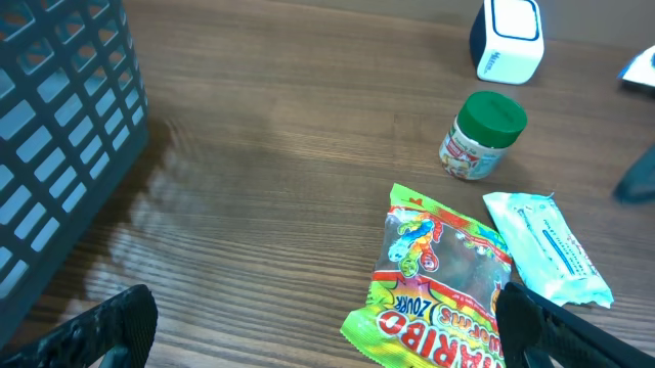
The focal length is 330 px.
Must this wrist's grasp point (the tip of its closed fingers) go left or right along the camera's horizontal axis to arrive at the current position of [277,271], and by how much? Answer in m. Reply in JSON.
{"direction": "left", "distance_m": 0.046}

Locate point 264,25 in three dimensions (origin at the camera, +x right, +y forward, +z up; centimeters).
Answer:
(-10.9, 56.3, 27.2)

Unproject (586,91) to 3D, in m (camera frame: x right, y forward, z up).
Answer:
(0.422, 0.536, 0.152)

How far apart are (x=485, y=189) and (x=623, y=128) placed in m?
0.285

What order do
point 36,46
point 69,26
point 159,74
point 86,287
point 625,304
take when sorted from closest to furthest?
point 36,46 < point 69,26 < point 86,287 < point 625,304 < point 159,74

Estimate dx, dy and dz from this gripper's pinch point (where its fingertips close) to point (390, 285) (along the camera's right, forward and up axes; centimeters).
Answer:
(5.3, 18.5, -5.2)

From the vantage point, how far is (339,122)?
43.6 cm

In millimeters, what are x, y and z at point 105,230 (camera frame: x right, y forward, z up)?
(-213, 315, -44)

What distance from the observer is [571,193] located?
40.1cm

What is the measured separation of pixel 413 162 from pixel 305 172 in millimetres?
134

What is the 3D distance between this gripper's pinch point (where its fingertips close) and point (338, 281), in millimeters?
219

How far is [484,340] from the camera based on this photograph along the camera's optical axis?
260 mm

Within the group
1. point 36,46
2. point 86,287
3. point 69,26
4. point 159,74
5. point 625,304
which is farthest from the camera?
point 159,74

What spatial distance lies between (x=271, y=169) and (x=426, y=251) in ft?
0.622

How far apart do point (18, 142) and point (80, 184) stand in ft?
0.259

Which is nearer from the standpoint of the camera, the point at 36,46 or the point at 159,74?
the point at 36,46

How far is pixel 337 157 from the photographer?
39.9cm

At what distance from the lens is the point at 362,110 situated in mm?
455

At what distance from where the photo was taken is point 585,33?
2.050ft

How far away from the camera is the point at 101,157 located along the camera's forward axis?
0.297 metres

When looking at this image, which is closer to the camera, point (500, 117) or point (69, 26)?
point (69, 26)

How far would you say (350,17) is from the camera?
23.81 inches

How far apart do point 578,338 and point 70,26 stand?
0.332 m

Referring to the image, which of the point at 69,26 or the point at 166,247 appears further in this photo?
the point at 166,247

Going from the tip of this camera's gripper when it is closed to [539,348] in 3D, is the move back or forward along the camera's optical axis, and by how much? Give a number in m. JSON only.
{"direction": "back", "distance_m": 0.019}

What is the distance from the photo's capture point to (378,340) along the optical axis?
0.261 m

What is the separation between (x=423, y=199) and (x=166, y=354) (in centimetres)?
26.6
